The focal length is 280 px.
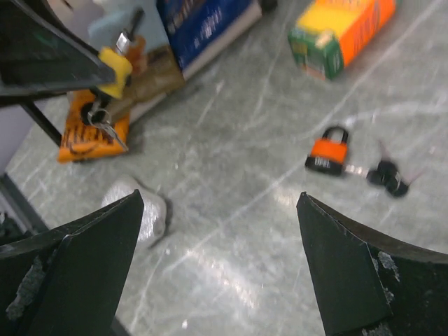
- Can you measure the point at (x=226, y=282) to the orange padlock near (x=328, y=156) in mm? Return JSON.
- {"estimate_mm": 219}
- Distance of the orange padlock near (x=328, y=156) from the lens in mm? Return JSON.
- {"estimate_mm": 352}
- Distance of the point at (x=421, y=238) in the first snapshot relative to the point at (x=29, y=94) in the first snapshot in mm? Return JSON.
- {"estimate_mm": 405}
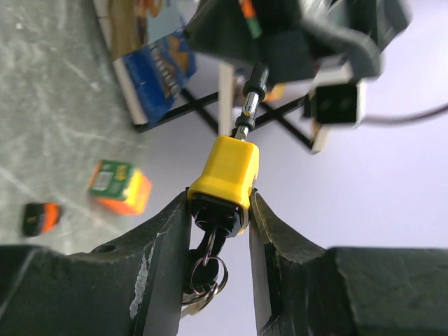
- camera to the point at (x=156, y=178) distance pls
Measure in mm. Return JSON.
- {"estimate_mm": 752}
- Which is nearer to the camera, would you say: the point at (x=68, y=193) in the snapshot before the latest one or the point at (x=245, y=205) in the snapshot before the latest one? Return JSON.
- {"estimate": "point at (x=245, y=205) in the snapshot before the latest one"}
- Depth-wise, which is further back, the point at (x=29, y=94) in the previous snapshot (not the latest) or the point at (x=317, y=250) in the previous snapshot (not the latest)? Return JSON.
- {"estimate": "point at (x=29, y=94) in the previous snapshot (not the latest)"}
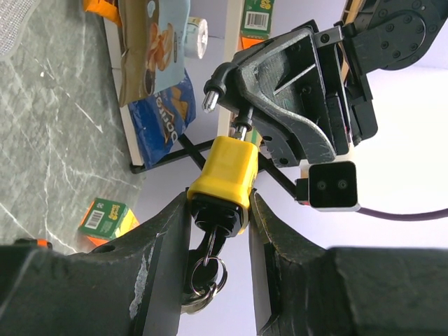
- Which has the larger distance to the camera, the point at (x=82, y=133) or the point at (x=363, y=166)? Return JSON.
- {"estimate": "point at (x=363, y=166)"}
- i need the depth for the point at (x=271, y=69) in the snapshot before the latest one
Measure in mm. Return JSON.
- {"estimate_mm": 246}
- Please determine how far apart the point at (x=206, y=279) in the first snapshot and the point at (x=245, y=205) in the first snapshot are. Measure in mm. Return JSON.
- {"estimate_mm": 121}
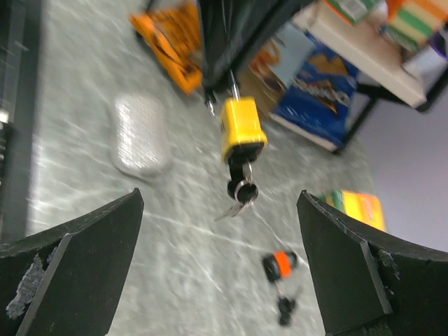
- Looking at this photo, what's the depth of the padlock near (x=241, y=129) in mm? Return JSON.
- {"estimate_mm": 187}
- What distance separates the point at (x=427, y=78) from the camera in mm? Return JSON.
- {"estimate_mm": 459}
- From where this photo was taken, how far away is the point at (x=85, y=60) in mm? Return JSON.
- {"estimate_mm": 481}
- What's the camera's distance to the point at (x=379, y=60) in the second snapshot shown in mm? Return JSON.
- {"estimate_mm": 199}
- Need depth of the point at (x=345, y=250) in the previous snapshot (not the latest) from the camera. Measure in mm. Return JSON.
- {"estimate_mm": 34}
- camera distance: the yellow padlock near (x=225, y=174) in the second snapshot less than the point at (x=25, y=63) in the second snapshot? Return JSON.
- {"estimate": true}
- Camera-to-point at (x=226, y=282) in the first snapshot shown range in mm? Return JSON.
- {"estimate_mm": 380}
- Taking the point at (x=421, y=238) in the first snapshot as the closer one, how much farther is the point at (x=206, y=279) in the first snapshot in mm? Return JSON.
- {"estimate_mm": 92}
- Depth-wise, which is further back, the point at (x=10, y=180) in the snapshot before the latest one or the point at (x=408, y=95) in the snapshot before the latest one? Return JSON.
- {"estimate": "point at (x=408, y=95) in the snapshot before the latest one"}
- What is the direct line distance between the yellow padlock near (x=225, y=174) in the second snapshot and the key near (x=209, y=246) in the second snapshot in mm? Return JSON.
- {"estimate_mm": 35}
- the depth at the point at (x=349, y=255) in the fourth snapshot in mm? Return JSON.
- {"estimate_mm": 87}
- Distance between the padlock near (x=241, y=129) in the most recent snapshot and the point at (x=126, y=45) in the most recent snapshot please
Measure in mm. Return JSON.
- {"estimate_mm": 447}
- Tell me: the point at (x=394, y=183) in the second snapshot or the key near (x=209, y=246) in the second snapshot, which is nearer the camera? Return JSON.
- {"estimate": "key near (x=209, y=246) in the second snapshot"}
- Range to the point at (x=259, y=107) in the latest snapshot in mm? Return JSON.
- {"estimate_mm": 543}
